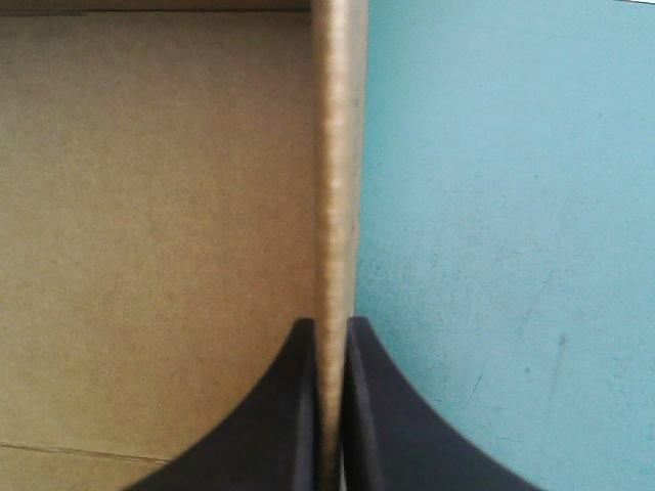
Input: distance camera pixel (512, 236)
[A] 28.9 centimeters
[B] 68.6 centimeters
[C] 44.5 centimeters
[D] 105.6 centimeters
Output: C
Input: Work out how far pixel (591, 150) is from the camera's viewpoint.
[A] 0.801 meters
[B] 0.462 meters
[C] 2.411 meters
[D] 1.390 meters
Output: B
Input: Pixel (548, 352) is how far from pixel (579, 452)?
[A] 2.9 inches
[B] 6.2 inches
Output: A
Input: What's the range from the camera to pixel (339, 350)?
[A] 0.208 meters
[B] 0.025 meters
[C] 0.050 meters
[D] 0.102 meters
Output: D
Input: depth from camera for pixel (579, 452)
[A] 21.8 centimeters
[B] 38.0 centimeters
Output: B
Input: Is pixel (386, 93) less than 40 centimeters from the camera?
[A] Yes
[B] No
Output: B
